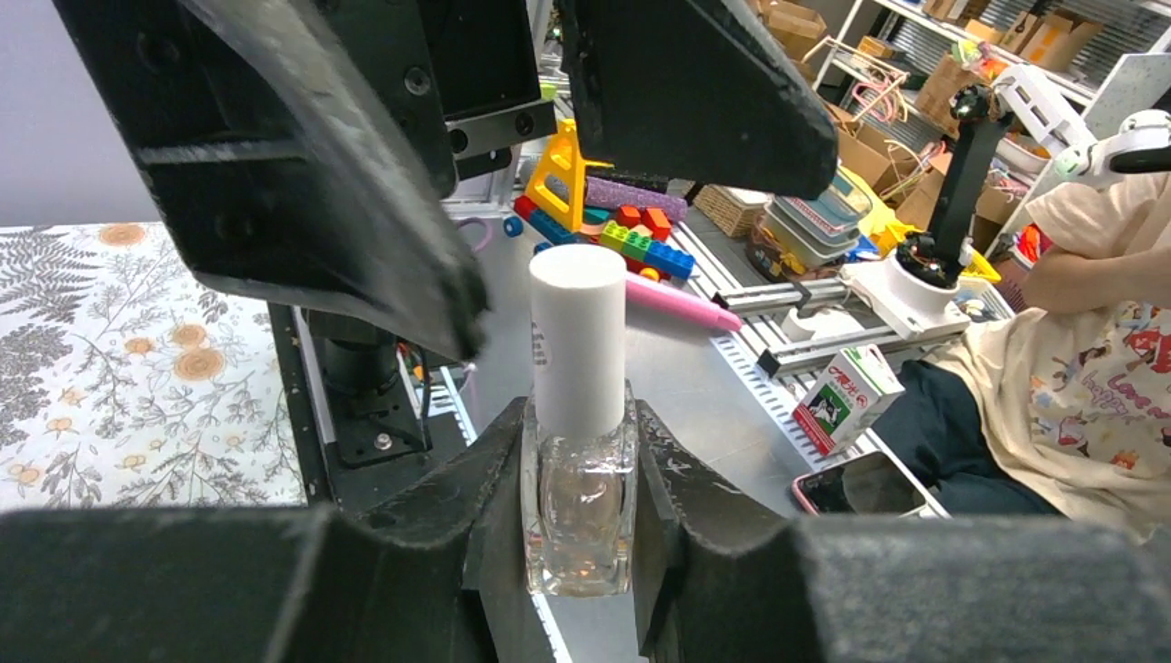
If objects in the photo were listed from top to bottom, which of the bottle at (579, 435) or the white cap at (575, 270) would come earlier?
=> the white cap
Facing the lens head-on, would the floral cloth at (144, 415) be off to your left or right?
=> right
